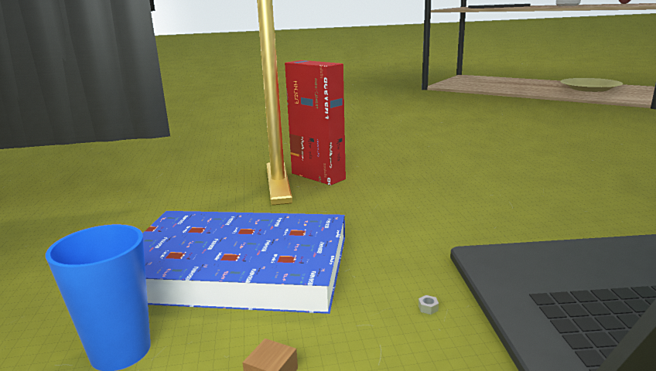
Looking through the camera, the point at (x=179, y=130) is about 1098 millimeters away.
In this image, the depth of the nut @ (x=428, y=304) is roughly 433 millimeters.
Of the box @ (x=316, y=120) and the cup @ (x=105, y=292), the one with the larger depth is the box.
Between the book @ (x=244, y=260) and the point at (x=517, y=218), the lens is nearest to the book @ (x=244, y=260).
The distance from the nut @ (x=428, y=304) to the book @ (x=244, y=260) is 180 millimeters.
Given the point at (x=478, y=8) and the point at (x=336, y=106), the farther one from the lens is the point at (x=478, y=8).
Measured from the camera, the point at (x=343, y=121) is 727 millimeters away.
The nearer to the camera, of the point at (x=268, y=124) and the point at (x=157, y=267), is the point at (x=157, y=267).
